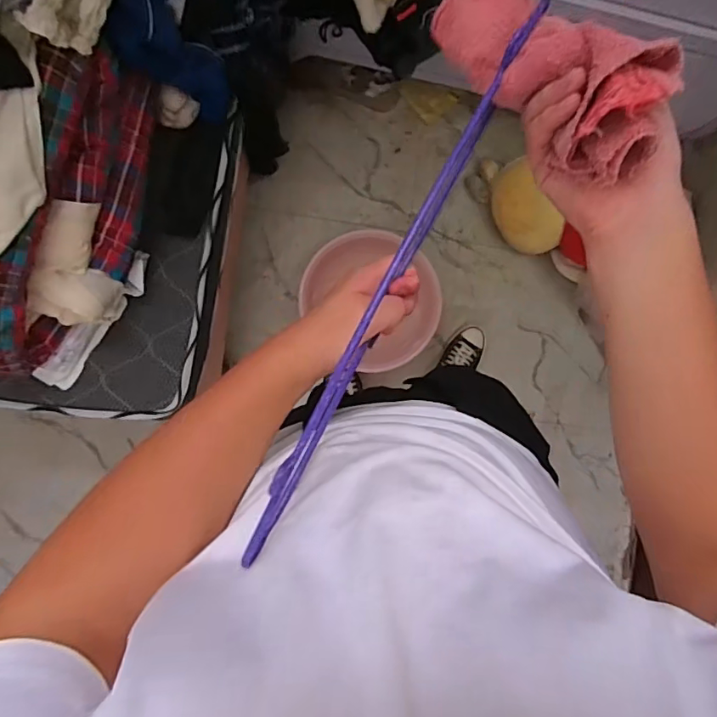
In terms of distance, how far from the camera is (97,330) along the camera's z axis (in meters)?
1.005

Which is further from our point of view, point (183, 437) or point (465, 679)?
point (183, 437)

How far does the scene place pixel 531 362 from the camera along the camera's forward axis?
146.0 centimetres

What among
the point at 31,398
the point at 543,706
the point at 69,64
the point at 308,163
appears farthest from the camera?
the point at 308,163

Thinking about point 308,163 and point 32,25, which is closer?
point 32,25

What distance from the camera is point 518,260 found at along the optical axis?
1.384 meters

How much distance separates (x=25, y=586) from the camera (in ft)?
1.089

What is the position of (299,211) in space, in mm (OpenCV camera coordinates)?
(-157, -405, 1404)

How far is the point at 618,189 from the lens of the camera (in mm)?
317

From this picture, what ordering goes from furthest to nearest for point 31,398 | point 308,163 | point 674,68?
point 308,163
point 31,398
point 674,68

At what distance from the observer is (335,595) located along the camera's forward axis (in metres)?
0.258

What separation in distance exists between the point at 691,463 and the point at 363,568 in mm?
230

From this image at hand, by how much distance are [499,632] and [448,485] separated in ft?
0.358

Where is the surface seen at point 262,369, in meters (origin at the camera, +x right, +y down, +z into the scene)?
(-0.073, 0.008, 0.406)

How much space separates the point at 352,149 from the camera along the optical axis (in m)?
1.393

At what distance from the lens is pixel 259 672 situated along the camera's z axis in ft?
0.720

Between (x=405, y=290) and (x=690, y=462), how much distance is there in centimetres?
25.0

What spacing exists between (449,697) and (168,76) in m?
0.936

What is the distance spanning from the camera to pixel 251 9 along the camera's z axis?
0.941m

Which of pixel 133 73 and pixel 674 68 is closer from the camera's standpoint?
pixel 674 68

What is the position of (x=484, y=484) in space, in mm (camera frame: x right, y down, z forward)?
(83, 81, 331)

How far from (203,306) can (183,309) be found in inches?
1.49

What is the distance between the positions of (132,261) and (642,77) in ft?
2.899
